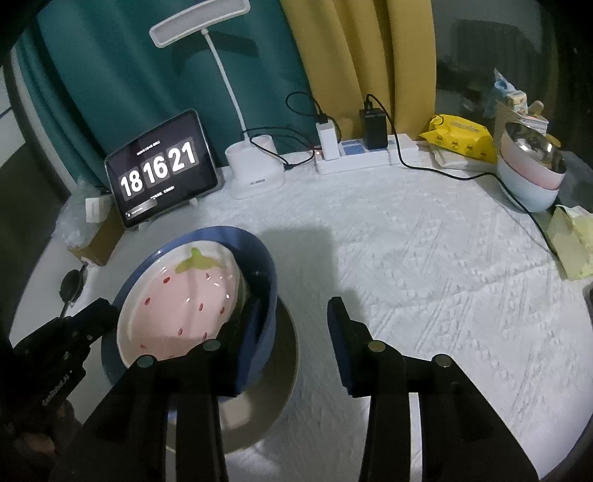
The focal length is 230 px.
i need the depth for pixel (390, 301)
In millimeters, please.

209 millimeters.

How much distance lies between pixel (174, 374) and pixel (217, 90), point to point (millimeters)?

427 millimeters.

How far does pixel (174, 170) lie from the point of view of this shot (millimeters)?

393 millimeters.

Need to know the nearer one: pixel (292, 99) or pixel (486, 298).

Pixel (486, 298).

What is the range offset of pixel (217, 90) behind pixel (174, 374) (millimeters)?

268 millimeters.

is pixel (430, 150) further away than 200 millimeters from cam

Yes.

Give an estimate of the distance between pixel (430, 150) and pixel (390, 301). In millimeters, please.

316 millimeters.

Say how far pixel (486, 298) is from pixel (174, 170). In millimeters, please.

532 millimeters.

